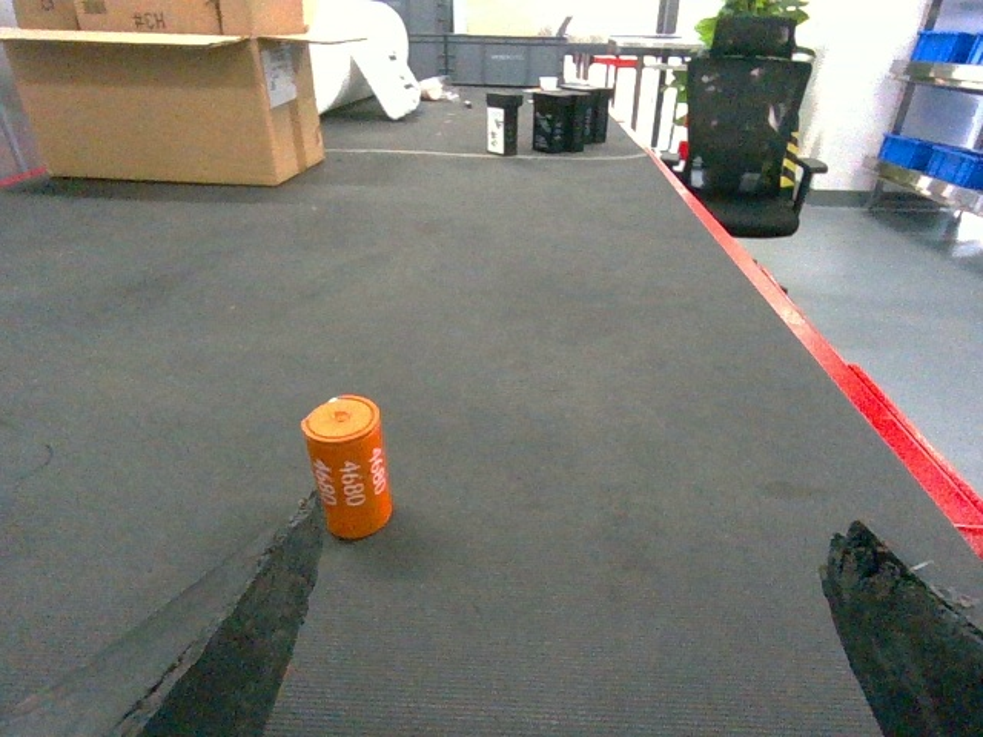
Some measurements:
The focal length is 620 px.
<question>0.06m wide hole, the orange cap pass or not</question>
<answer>yes</answer>
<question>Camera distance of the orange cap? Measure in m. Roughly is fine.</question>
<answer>0.35m</answer>
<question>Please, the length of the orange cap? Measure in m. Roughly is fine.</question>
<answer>0.09m</answer>
